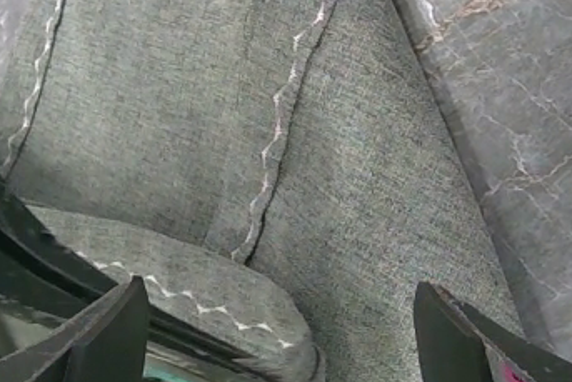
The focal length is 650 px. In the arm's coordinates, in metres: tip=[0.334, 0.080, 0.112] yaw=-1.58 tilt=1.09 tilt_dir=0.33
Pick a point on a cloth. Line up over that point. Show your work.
Cloth: at (215, 90)
Where the gripper would land: (408, 294)
Error right in the image ≈ -0.095 m
Error up in the image ≈ 0.089 m
Image right, in the arm's axes = (cos(yaw), sin(yaw)) = (cos(-1.58), sin(-1.58)) = (-0.009, -1.000)
Image up, in the arm's axes = (-sin(yaw), cos(yaw)) = (1.000, -0.009)
Move = error right × image right + error up × image up = -0.095 × (-0.009, -1.000) + 0.089 × (1.000, -0.009) = (0.090, 0.094) m
Goal = tip + move = (0.334, 0.080) + (0.090, 0.094) = (0.424, 0.174) m
Distance to move = √(0.090² + 0.094²) = 0.130 m
Lined up to begin with (within 0.02 m)? 0.130 ≥ 0.02, so no
